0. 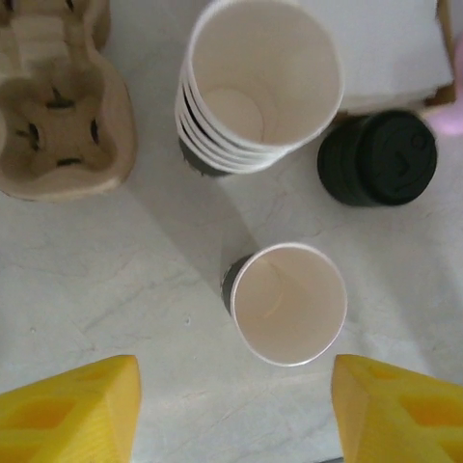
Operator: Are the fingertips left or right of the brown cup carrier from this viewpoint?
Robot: Right
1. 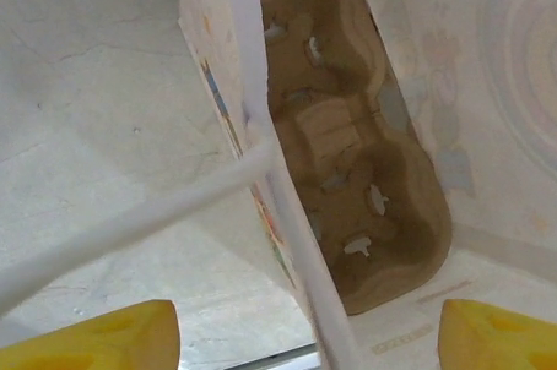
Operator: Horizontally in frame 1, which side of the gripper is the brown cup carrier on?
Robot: Right
